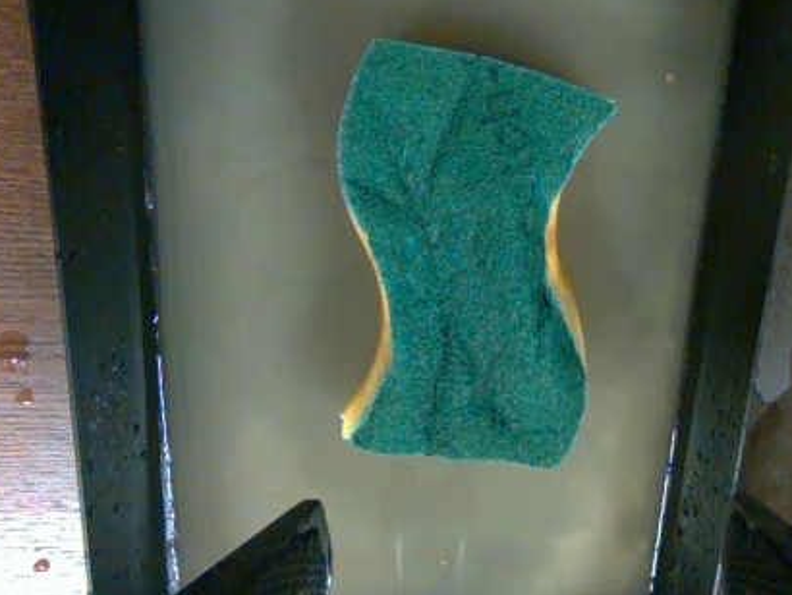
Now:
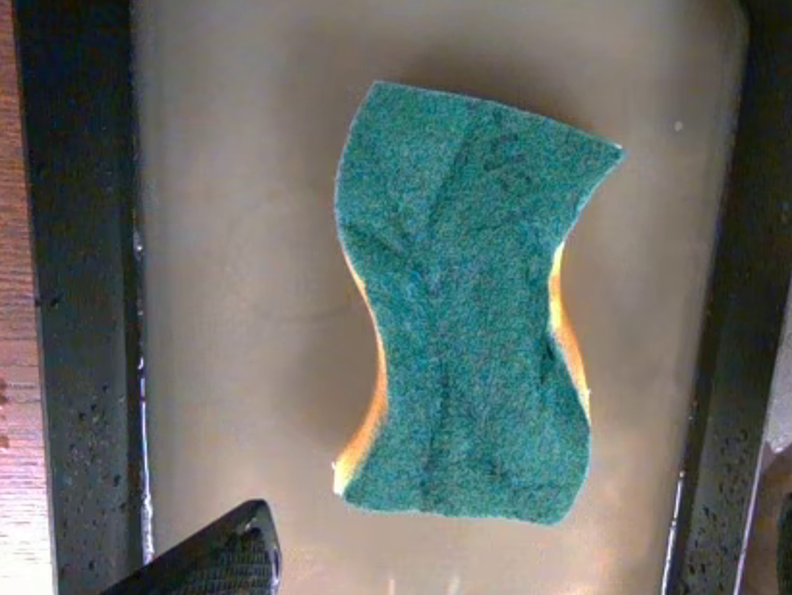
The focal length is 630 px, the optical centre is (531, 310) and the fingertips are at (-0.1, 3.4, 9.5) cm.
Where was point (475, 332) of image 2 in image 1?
[474, 283]
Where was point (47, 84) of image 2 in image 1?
[59, 44]
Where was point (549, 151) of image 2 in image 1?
[543, 106]
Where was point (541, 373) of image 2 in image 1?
[538, 322]
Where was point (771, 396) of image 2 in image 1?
[759, 347]
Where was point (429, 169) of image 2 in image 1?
[428, 124]
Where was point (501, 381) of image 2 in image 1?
[500, 329]
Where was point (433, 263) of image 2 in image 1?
[434, 216]
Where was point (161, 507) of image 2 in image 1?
[179, 454]
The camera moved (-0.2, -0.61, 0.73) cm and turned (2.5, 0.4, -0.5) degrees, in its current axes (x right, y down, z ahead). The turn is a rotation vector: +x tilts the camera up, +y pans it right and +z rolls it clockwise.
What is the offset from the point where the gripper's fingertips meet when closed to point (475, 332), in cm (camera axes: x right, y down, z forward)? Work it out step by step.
Same point in image 1: (474, 283)
Lens distortion: small
With the camera's turn undone = (474, 283) rotated by (-2.5, -0.4, 0.5) degrees = (470, 310)
Parallax in y = 310 − 332 = -22 px
Pixels from centre = 310 − 310 = 0 px
Depth = (focal length × move down − pixels from centre × move ahead) ÷ parallax = (630 × (-0.61) − 0 × 0.73) ÷ (-22) = (-384.3 − 0) ÷ (-22) = -384.3 ÷ (-22) = 17.5 cm
Right of the camera = (x − centre x) × depth ÷ focal length = (475 − 531) × 17.5 ÷ 630 = -1.6 cm
Down from the camera = (y − centre y) × depth ÷ focal length = (332 − 310) × 17.5 ÷ 630 = 0.6 cm
From the fingertips = (right, down, depth) − fingertips = (-1.6, 0.6, 17.5) − (-0.1, 3.4, 9.5) = (-1.5, -2.8, 8.0) cm
Would the fingertips close on that exact spot? no
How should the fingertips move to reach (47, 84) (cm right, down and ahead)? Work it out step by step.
Same point in image 1: (59, 44)
Lens distortion: small
With the camera's turn undone = (59, 44) rotated by (-2.5, -0.4, 0.5) degrees = (63, 70)
Parallax in x = 63 − 47 = 16 px
Pixels from centre = 63 − 531 = -468 px
Depth = (focal length × move right − pixels from centre × move ahead) ÷ parallax = (630 × (-0.2) − (-468) × 0.73) ÷ 16 = (-126 − (-341.64)) ÷ 16 = 215.64 ÷ 16 = 13.5 cm
Right of the camera = (x − centre x) × depth ÷ focal length = (47 − 531) × 13.5 ÷ 630 = -10.4 cm
Down from the camera = (y − centre y) × depth ÷ focal length = (84 − 310) × 13.5 ÷ 630 = -4.8 cm
From the fingertips = (right, down, depth) − fingertips = (-10.4, -4.8, 13.5) − (-0.1, 3.4, 9.5) = (-10.3, -8.2, 4.0) cm
Would the fingertips close on that exact spot? no
